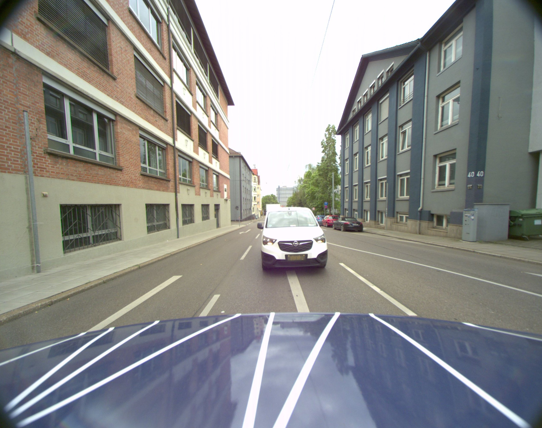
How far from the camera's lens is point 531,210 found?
990cm

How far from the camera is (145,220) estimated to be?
975 cm

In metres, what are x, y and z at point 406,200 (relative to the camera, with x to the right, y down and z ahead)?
(10.64, -1.08, 15.01)

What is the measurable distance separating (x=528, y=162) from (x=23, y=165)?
794 inches

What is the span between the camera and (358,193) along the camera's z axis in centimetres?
2421

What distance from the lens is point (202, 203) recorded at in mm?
17634

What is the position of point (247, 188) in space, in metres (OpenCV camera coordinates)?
(-5.92, -6.44, 48.49)

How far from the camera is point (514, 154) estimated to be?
382 inches

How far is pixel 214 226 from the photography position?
21.2 metres

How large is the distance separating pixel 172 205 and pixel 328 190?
32163mm

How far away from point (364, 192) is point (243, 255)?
18986 mm

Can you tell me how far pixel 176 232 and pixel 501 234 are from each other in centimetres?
1783

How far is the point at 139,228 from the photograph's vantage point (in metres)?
9.31

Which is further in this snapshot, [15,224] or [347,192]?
[347,192]

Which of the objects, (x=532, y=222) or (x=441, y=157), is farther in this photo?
(x=441, y=157)

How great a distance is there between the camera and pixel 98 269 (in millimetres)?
6080

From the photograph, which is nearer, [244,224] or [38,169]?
[38,169]

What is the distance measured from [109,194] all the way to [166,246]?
12.3 feet

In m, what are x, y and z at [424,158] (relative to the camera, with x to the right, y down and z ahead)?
(10.47, -3.81, 13.12)

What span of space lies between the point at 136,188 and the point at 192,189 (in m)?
6.48

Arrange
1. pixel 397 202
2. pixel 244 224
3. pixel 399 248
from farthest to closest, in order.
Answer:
1. pixel 244 224
2. pixel 397 202
3. pixel 399 248

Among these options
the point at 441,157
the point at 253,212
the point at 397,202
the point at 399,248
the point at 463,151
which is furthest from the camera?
the point at 253,212

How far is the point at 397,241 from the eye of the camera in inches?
463
